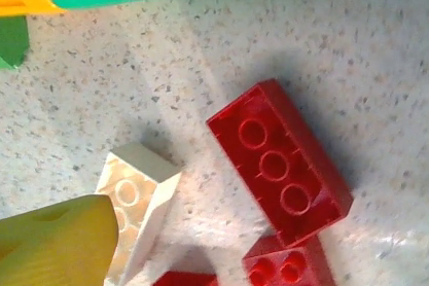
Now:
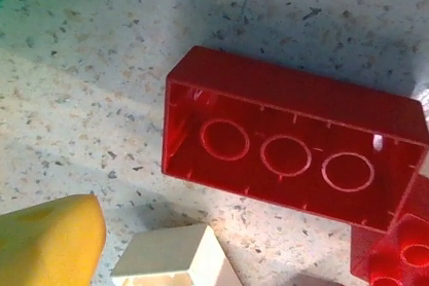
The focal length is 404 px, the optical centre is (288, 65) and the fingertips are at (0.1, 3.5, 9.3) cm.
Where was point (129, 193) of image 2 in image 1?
[152, 116]
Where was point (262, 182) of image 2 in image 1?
[249, 169]
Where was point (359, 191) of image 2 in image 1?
[291, 214]
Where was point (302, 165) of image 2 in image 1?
[277, 177]
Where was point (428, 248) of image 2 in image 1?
[298, 274]
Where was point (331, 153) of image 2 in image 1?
[296, 183]
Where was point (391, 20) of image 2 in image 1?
[373, 146]
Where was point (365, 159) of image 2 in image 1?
[309, 199]
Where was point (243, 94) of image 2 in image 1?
[282, 120]
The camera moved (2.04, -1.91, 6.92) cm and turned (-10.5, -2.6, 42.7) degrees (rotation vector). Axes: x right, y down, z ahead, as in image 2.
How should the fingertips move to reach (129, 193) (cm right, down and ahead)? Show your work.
In image 1: (152, 116)
Lens distortion: small
Without the rotation = (152, 116) rotated by (10.5, 2.6, -42.7) degrees = (216, 117)
Parallax in x = 216 - 129 = 87 px
Pixels from centre = 216 - 288 = -72 px
Depth = (focal length * move right - pixels from centre * move ahead) / parallax = (404 * 2.04 - (-72) * 6.92) / 87 = (824.16 - (-498.24)) / 87 = 1322.4 / 87 = 15.2 cm
Right of the camera = (x - centre x) * depth / focal length = (129 - 288) * 15.2 / 404 = -6.0 cm
Down from the camera = (y - centre y) * depth / focal length = (193 - 65) * 15.2 / 404 = 4.8 cm
From the fingertips = (right, down, depth) - fingertips = (-6.0, 4.8, 15.2) - (0.1, 3.5, 9.3) = (-6.1, 1.3, 5.9) cm
Between the fingers? no
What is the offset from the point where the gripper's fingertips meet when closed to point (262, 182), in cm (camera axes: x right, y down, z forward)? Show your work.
In image 1: (249, 169)
Lens distortion: small
Without the rotation = (249, 169) rotated by (10.5, 2.6, -42.7) degrees = (319, 92)
Parallax in y = 92 - 182 = -90 px
Pixels from centre = 92 - 65 = 27 px
Depth = (focal length * move down - pixels from centre * move ahead) / parallax = (404 * (-1.91) - 27 * 6.92) / (-90) = (-771.64 - 186.84) / (-90) = -958.48 / (-90) = 10.6 cm
Right of the camera = (x - centre x) * depth / focal length = (262 - 288) * 10.6 / 404 = -0.7 cm
Down from the camera = (y - centre y) * depth / focal length = (182 - 65) * 10.6 / 404 = 3.1 cm
From the fingertips = (right, down, depth) - fingertips = (-0.7, 3.1, 10.6) - (0.1, 3.5, 9.3) = (-0.8, -0.4, 1.3) cm
Between the fingers? maybe
